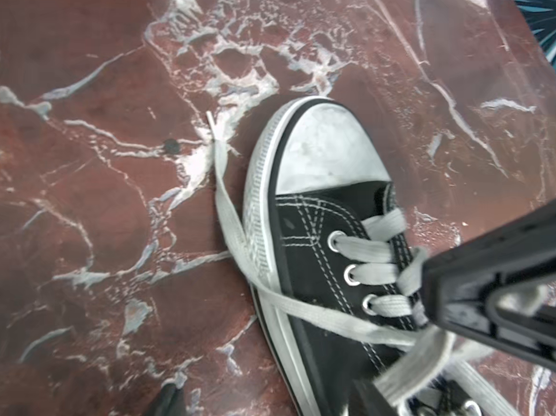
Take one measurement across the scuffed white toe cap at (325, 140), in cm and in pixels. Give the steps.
Actual span ≈ 4.3 cm
Opposite edges: (321, 103), (332, 187)
Apparent span = √((332 - 321)² + (187 - 103)²) = 85 px
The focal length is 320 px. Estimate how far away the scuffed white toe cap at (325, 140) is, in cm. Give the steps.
Depth = focal length × actual span / apparent span = 320 × 4.3 / 85 = 16.2 cm
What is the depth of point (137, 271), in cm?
14.1
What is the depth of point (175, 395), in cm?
8.8
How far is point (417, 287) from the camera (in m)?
0.143
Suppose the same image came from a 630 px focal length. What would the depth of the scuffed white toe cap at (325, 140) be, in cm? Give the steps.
Depth = focal length × actual span / apparent span = 630 × 4.3 / 85 = 31.9 cm
